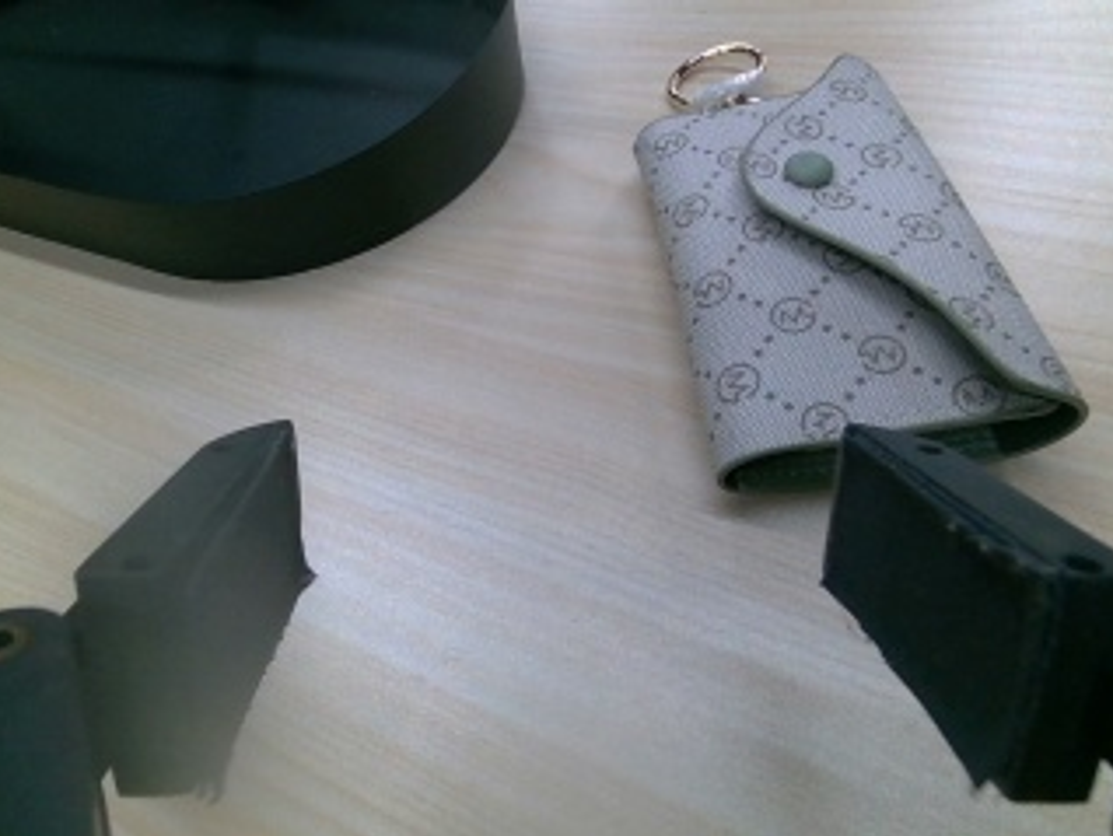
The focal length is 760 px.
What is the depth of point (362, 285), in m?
0.207
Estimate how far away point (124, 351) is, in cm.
20.9
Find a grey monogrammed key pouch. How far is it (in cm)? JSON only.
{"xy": [855, 309], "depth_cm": 14.9}
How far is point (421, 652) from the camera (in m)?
0.149
